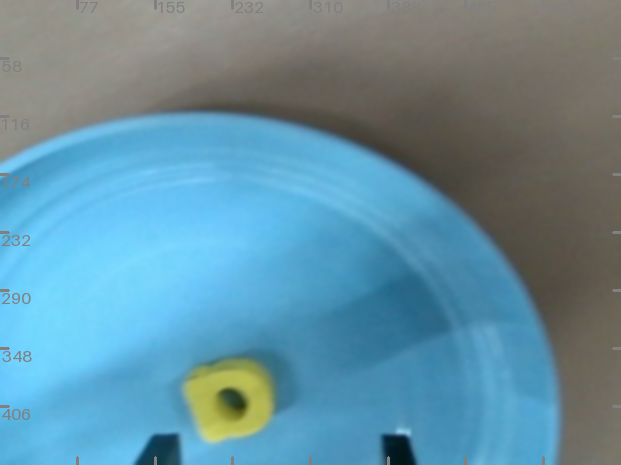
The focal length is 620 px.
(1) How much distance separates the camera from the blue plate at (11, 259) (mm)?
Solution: 169
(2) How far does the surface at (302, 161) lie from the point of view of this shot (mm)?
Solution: 157
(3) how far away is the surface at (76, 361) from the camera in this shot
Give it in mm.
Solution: 185
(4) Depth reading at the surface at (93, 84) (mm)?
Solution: 169
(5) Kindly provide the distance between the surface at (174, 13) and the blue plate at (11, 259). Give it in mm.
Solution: 80
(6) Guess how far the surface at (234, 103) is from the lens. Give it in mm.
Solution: 171
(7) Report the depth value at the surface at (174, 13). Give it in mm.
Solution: 164
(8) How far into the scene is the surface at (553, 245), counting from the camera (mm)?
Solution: 185
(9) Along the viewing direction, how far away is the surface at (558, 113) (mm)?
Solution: 173
